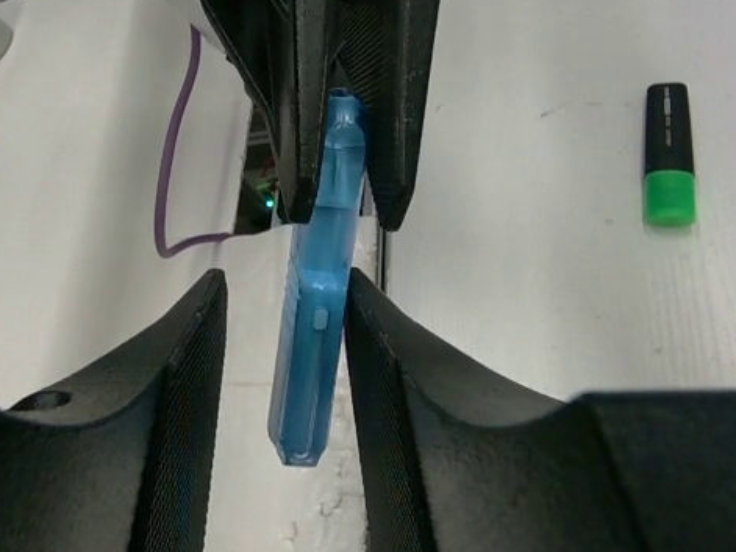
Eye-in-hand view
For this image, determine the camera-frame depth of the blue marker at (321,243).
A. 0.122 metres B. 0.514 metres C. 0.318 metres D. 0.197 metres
A
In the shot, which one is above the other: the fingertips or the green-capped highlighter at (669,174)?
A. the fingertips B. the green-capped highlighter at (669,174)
B
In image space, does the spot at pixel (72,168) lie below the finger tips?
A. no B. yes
A
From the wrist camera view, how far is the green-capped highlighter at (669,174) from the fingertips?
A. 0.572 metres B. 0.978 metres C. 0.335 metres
C
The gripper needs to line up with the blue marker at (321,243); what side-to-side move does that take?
Right 0.008 metres.
